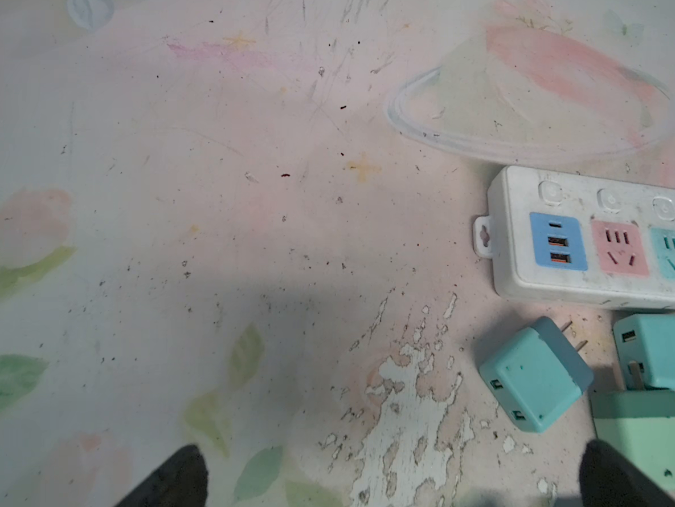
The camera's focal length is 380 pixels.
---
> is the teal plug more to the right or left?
right
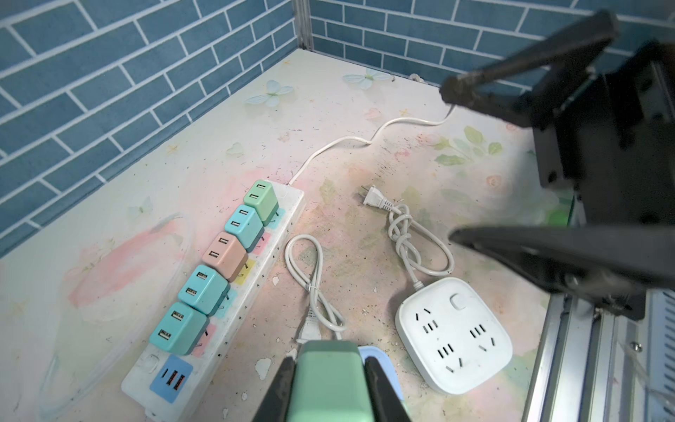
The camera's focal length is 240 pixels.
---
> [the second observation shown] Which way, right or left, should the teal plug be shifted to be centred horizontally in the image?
right
